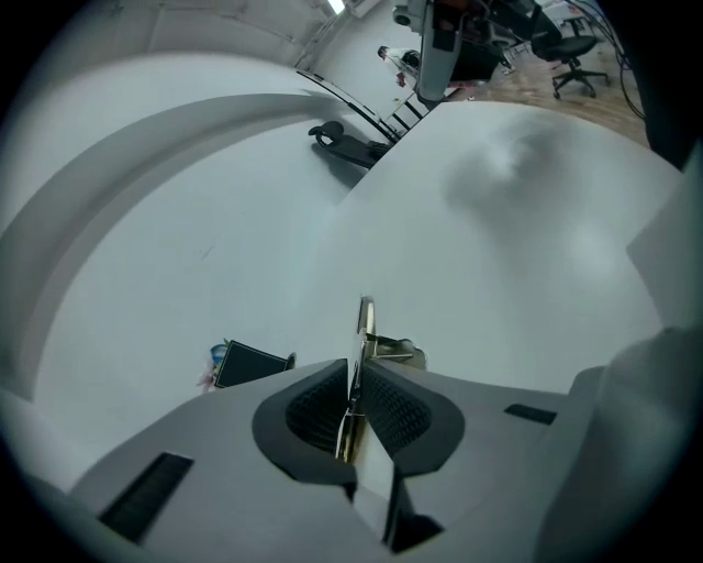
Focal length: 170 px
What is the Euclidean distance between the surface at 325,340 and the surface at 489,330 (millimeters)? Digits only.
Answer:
230
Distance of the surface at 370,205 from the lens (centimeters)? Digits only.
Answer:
40.9
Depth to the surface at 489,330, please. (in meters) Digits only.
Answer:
0.090
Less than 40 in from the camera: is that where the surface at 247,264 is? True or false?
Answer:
true
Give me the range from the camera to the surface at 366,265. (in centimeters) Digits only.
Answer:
27.2
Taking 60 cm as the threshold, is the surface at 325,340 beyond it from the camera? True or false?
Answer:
false
